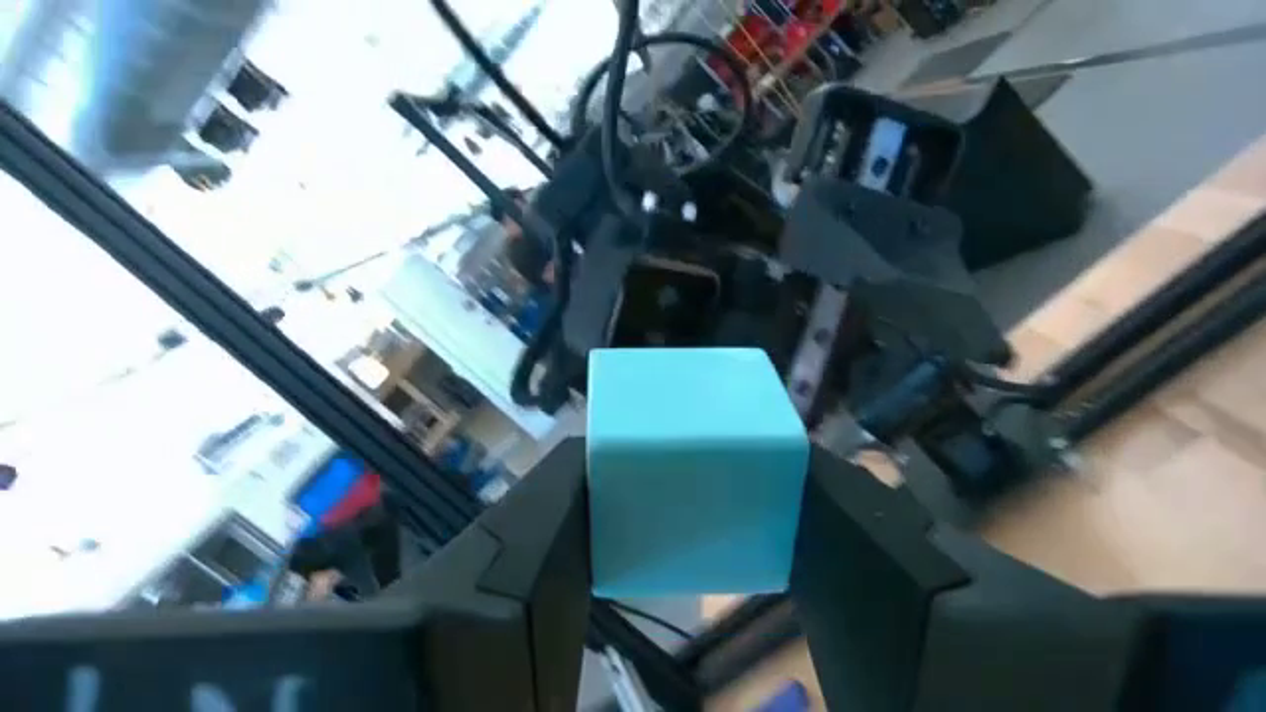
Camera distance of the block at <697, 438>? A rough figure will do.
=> 9 cm
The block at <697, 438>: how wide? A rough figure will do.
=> 3 cm
